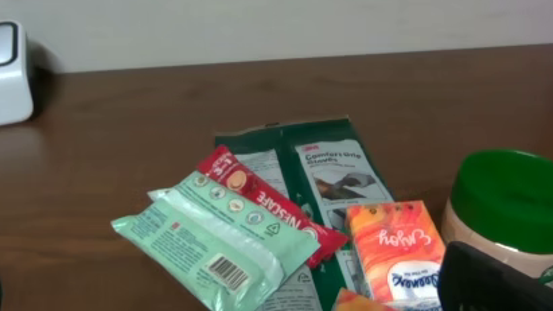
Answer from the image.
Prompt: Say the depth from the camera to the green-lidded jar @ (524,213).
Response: roughly 26.0 cm

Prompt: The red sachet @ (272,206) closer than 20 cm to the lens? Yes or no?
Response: no

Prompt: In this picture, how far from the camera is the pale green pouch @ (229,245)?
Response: roughly 29.4 cm

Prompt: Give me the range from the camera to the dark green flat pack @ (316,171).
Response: roughly 38.3 cm

